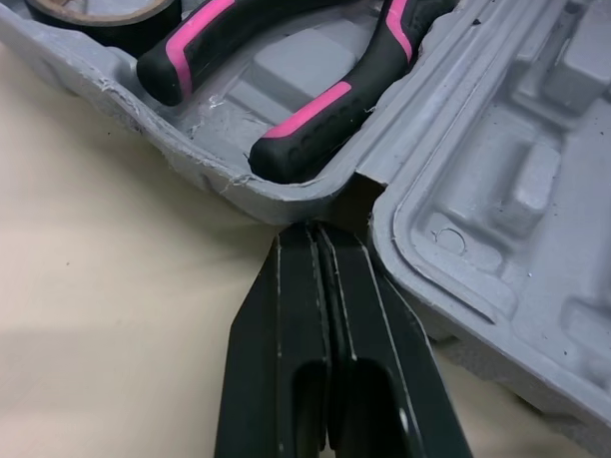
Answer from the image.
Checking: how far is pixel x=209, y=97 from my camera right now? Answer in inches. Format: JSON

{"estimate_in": 4.5}

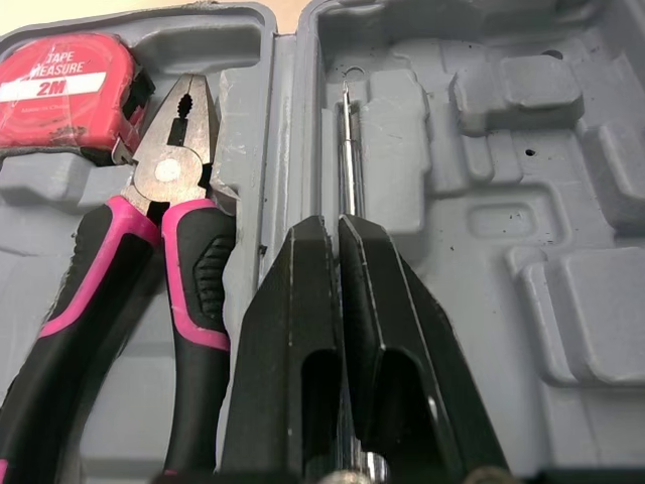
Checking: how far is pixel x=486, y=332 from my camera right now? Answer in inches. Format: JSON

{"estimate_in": 4.0}

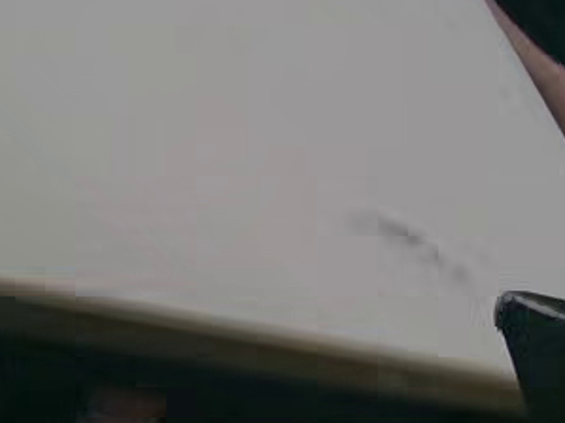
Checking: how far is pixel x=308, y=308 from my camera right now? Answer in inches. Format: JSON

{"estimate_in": 7.8}

